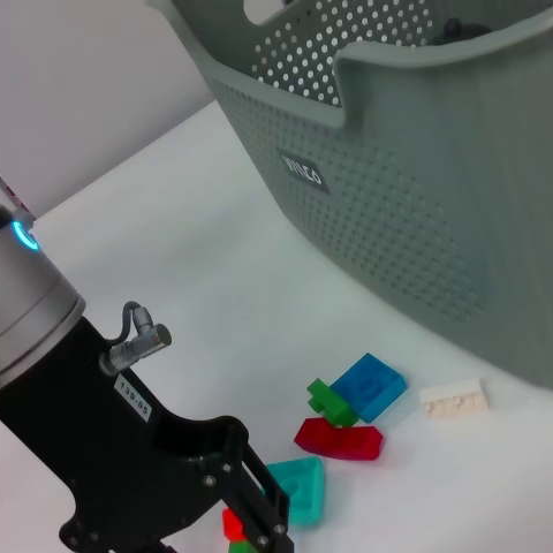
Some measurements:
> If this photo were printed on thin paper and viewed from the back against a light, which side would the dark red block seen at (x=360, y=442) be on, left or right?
left
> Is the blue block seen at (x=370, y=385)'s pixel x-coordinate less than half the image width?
no
